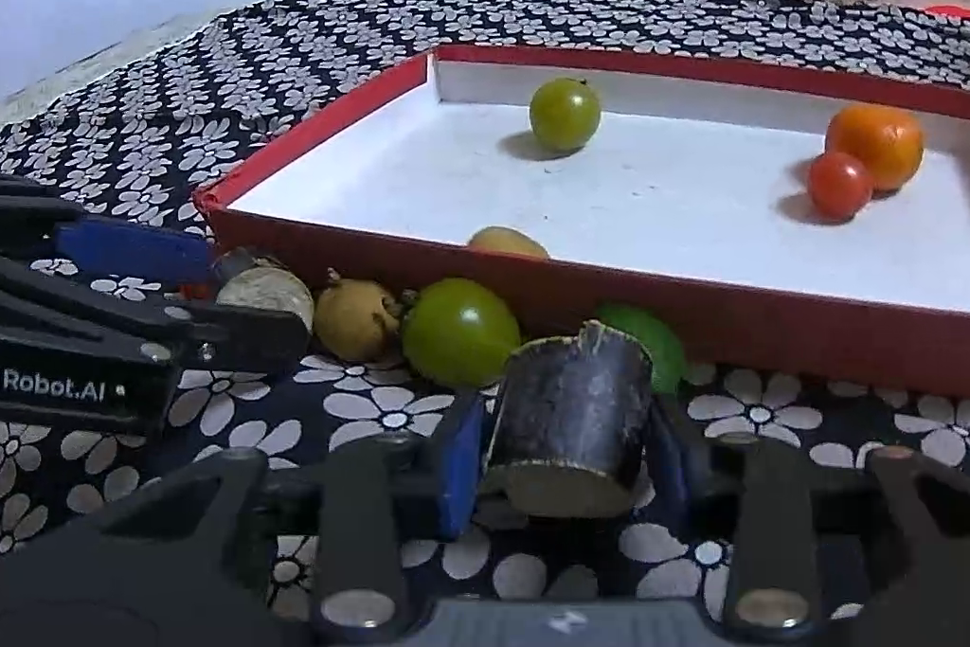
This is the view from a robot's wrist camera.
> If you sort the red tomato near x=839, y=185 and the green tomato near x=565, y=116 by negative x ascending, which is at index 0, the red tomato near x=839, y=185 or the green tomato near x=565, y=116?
the red tomato
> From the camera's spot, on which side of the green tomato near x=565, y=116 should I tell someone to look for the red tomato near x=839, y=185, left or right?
right
